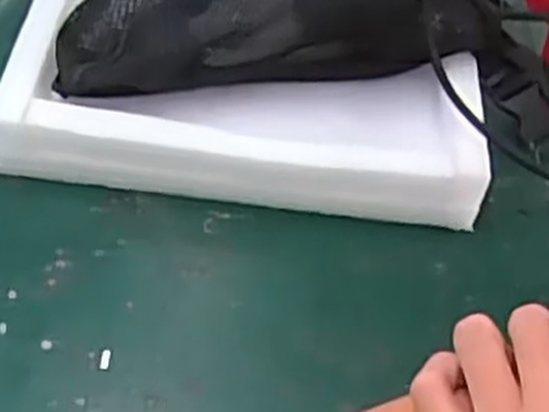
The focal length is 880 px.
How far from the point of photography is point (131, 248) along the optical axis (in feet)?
1.654

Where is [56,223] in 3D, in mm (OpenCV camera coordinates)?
(-124, 10, 508)

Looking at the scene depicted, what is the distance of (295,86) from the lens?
1.891ft

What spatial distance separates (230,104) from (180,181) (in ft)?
0.226

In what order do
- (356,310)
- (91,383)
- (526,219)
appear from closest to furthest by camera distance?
1. (91,383)
2. (356,310)
3. (526,219)

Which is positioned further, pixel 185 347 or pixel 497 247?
pixel 497 247

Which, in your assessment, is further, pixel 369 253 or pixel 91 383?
pixel 369 253

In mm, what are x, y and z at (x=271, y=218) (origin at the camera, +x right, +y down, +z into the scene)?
(-1, 7, 525)

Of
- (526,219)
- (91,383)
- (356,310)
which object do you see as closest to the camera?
(91,383)

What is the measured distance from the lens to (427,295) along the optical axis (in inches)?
19.50

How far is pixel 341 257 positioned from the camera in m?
0.513

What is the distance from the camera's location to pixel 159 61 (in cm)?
54.1

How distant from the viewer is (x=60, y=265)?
490 mm

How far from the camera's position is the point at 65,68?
0.526 metres

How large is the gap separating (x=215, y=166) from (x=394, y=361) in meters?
0.148

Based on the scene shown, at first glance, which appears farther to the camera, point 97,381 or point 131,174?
point 131,174

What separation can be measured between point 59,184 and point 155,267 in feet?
0.277

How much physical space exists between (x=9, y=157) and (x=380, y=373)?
24.8 centimetres

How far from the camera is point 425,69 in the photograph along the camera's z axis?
0.583 m

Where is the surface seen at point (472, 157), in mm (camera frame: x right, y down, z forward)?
(115, -28, 511)

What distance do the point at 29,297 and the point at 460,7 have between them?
309 mm

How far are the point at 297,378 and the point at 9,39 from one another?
0.331m

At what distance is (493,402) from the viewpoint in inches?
13.24
